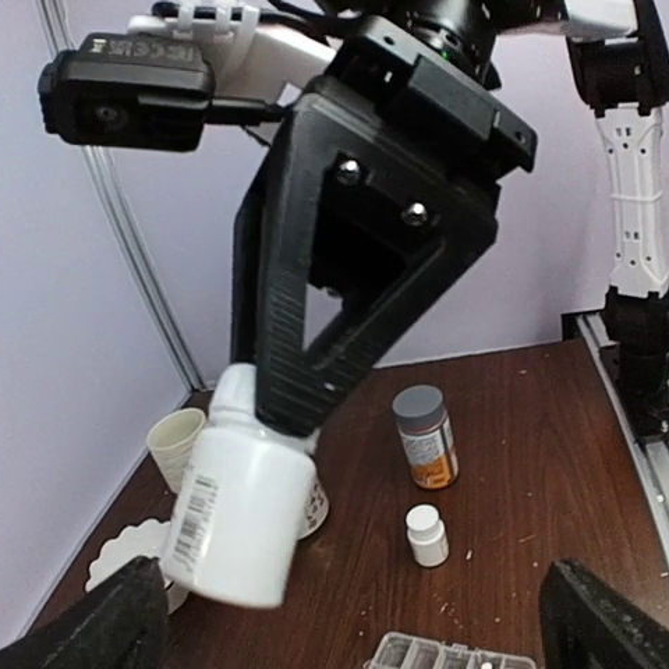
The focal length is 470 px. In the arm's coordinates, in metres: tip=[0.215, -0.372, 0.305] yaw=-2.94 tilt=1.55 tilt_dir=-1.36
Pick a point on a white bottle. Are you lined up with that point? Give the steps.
White bottle: at (425, 528)
Where the gripper would land if lowered straight down: below the image
Gap right in the image ≈ -0.007 m
Gap up in the image ≈ 0.216 m
Image right, in the arm's axes = (cos(yaw), sin(yaw)) = (cos(-2.94), sin(-2.94)) = (-0.980, -0.200)
Image up, in the arm's axes = (-sin(yaw), cos(yaw)) = (0.200, -0.980)
Move = gap right · image right + gap up · image up = -0.007 · (-0.980, -0.200) + 0.216 · (0.200, -0.980) = (0.050, -0.210) m
Goal = tip + move = (0.215, -0.372) + (0.050, -0.210) = (0.265, -0.582) m
Distance to move = √(0.050² + (-0.210)²) = 0.216 m
Lined up (within 0.02 m)? 0.216 ≥ 0.02, so no
